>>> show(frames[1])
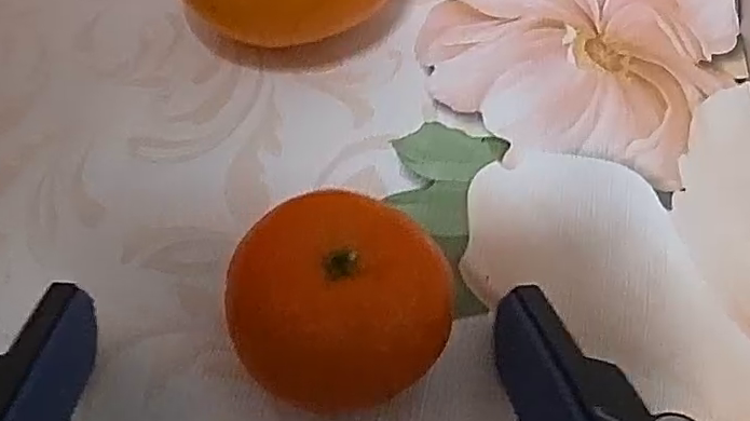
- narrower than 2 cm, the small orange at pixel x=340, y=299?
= no
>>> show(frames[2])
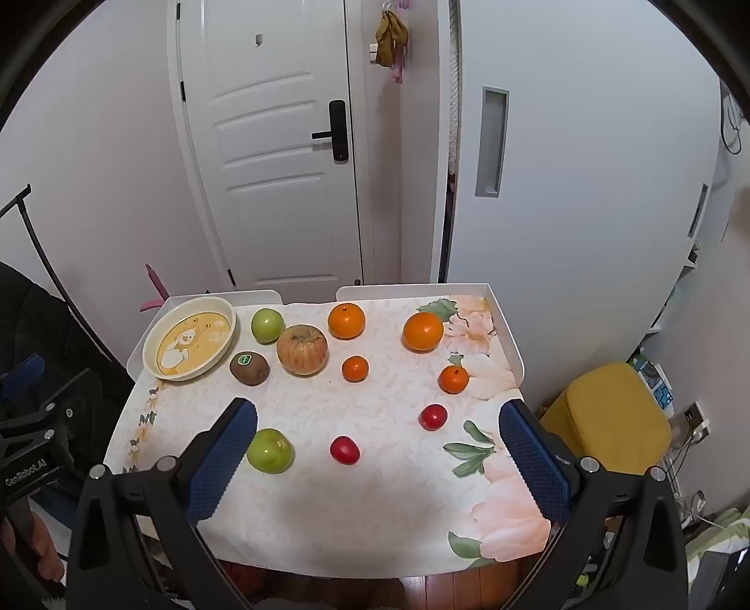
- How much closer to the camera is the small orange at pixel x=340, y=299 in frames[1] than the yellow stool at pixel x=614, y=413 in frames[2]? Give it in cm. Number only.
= 51.0
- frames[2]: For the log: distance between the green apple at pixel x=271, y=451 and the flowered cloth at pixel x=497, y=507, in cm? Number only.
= 27.6
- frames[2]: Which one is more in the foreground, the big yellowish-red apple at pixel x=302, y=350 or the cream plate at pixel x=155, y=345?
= big yellowish-red apple
